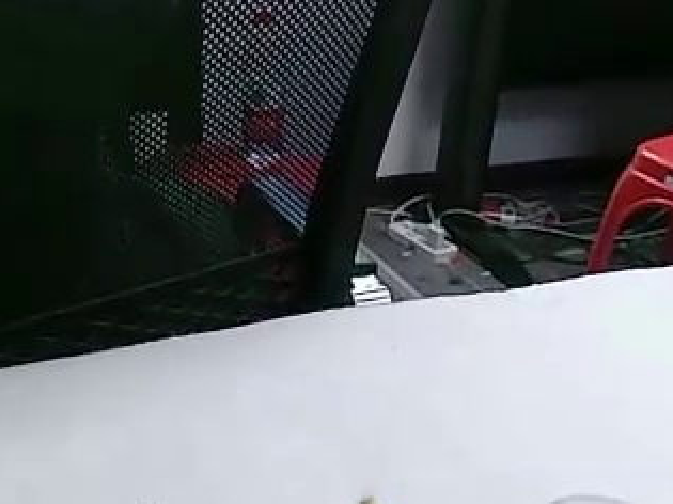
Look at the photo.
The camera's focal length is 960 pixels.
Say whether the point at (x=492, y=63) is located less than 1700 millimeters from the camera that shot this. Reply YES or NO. NO
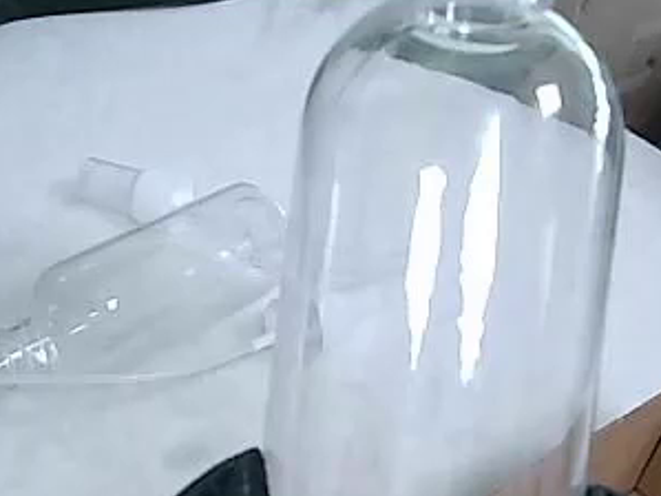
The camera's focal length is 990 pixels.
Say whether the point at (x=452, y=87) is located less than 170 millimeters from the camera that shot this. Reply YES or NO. YES
